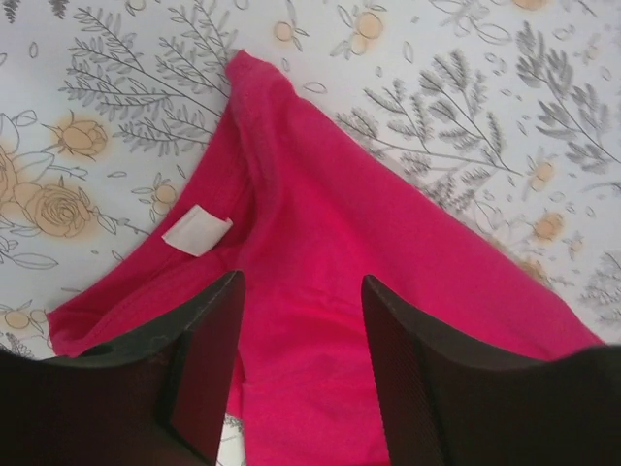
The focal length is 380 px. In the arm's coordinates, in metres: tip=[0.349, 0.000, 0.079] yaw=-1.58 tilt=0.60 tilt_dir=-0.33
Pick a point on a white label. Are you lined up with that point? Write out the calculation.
White label: at (199, 230)
Where the gripper would land if it went straight down: (278, 238)
Error right in the image ≈ -0.040 m
Error up in the image ≈ 0.006 m
Image right, in the arm's axes = (cos(yaw), sin(yaw)) = (cos(-1.58), sin(-1.58)) = (-0.009, -1.000)
Image up, in the arm's axes = (-sin(yaw), cos(yaw)) = (1.000, -0.009)
Move = error right × image right + error up × image up = -0.040 × (-0.009, -1.000) + 0.006 × (1.000, -0.009) = (0.006, 0.040) m
New position = tip + move = (0.349, 0.000) + (0.006, 0.040) = (0.355, 0.040) m
Distance to move = √(0.006² + 0.040²) = 0.040 m
Lined up (within 0.02 m)? 0.040 ≥ 0.02, so no
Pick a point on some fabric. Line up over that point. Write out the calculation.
Fabric: at (322, 216)
Where the gripper would land if it went straight down: (278, 238)
Error right in the image ≈ 0.024 m
Error up in the image ≈ 0.010 m
Image right, in the arm's axes = (cos(yaw), sin(yaw)) = (cos(-1.58), sin(-1.58)) = (-0.009, -1.000)
Image up, in the arm's axes = (-sin(yaw), cos(yaw)) = (1.000, -0.009)
Move = error right × image right + error up × image up = 0.024 × (-0.009, -1.000) + 0.010 × (1.000, -0.009) = (0.010, -0.024) m
New position = tip + move = (0.349, 0.000) + (0.010, -0.024) = (0.359, -0.024) m
Distance to move = √(0.010² + (-0.024)²) = 0.026 m
Lined up before moving (within 0.02 m)? 0.026 ≥ 0.02, so no
